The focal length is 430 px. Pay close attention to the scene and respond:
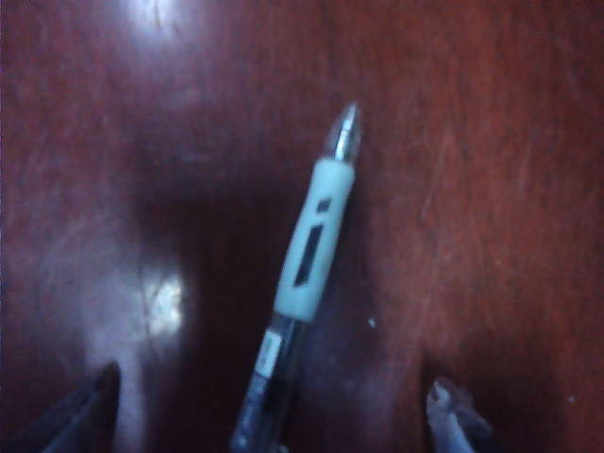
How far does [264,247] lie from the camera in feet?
0.36

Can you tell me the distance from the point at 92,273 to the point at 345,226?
0.07 metres

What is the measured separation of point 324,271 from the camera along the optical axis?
0.335ft

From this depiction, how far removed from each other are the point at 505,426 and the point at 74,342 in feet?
0.37

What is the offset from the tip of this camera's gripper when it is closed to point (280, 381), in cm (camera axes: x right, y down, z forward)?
(0.3, -0.2, 0.4)

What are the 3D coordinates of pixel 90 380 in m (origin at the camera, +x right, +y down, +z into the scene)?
(-0.053, 0.037, 0.104)

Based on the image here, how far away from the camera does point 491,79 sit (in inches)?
4.85

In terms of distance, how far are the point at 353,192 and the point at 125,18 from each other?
75 millimetres

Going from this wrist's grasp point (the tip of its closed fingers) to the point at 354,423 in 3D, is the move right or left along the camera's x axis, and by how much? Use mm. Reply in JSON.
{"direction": "right", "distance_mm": 21}

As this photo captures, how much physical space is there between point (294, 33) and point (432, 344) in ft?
0.30

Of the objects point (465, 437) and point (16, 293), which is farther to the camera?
point (16, 293)

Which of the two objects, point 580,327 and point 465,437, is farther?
point 580,327

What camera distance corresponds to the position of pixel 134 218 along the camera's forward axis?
0.356 feet

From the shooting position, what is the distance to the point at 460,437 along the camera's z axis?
3.20 inches

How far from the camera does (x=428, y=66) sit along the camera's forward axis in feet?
0.40

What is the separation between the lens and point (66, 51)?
0.11 metres

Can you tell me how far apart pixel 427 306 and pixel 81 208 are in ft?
0.30

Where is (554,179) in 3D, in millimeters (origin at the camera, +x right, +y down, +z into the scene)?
(69, -14, 122)

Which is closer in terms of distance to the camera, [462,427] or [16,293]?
[462,427]

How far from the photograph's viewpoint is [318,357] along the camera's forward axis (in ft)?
0.36

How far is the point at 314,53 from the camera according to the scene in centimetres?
11.8

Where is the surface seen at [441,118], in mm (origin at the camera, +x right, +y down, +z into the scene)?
(37, -31, 120)

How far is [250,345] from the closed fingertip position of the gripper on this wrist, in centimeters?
1.7

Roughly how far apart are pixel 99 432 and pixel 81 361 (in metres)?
0.03
